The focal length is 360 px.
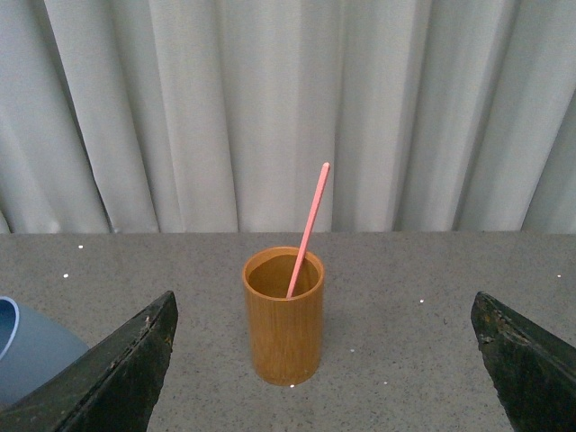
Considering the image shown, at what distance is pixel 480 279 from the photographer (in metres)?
0.532

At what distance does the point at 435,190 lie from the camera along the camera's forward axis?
63.3 centimetres

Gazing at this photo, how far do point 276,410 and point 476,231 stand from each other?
482 millimetres

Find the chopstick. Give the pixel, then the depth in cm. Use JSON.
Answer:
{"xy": [308, 229], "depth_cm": 36.8}

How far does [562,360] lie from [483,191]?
658 mm

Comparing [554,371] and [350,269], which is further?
[350,269]

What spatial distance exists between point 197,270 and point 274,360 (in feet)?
0.775

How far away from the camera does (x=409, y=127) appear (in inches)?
23.20

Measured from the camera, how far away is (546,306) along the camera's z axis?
19.11 inches

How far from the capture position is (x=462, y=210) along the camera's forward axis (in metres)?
0.672

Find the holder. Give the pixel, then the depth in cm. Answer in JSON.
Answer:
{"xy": [283, 337], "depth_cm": 34.3}

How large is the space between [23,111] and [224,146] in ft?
0.980

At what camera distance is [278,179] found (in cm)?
59.9

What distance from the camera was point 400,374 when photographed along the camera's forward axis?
0.395 metres

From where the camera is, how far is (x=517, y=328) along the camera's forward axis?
81 mm

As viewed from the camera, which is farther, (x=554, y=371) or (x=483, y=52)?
(x=483, y=52)

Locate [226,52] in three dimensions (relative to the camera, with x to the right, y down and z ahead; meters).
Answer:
(-0.089, -0.241, 0.513)

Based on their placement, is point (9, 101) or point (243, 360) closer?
point (243, 360)

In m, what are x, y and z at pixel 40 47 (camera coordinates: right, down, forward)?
(-0.347, -0.242, 0.496)
